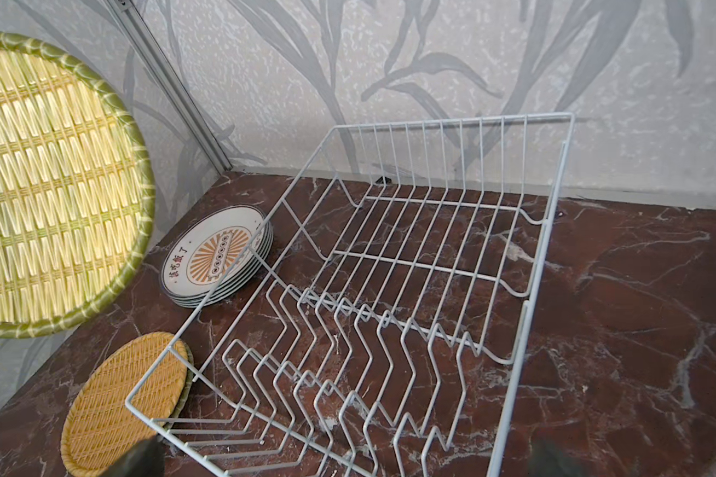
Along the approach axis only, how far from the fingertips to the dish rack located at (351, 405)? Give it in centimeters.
22.7 centimeters
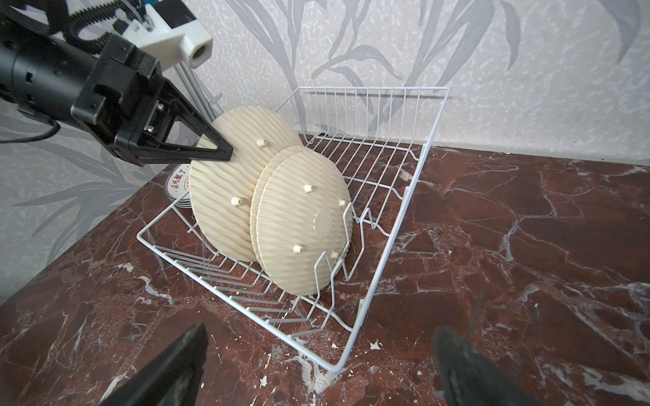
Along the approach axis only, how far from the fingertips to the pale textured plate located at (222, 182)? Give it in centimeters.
16.2 centimeters
